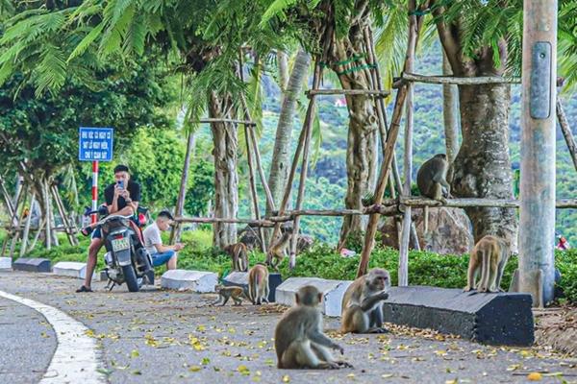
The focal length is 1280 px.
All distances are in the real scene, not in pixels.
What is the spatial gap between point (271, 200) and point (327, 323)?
29.0ft

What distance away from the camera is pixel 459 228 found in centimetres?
2570

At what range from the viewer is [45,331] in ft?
36.3

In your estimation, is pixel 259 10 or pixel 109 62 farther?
pixel 109 62

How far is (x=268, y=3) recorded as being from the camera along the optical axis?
11859mm

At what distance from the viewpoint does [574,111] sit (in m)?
77.6

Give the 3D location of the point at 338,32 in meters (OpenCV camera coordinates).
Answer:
(0.64, -2.08, 16.69)

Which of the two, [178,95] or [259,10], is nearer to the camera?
[259,10]

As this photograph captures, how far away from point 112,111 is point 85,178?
65.7ft

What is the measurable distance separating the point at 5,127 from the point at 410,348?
22.1 metres

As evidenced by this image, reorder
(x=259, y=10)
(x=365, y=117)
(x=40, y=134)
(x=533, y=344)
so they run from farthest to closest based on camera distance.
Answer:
1. (x=40, y=134)
2. (x=365, y=117)
3. (x=259, y=10)
4. (x=533, y=344)

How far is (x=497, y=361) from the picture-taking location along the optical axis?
8203 mm

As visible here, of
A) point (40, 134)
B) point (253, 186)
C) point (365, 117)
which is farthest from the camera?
point (40, 134)

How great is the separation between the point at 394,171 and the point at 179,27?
3.09 m

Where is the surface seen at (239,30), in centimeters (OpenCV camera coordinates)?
(-54, -182, 1438)

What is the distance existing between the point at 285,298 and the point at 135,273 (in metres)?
4.96

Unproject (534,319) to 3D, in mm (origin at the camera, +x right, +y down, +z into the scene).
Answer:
(1940, 1006, 10117)

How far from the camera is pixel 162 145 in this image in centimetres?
5603

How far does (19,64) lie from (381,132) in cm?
454

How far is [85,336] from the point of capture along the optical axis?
34.3ft

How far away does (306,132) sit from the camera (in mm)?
16688

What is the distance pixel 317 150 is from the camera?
34250mm

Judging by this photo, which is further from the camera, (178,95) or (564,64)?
(178,95)
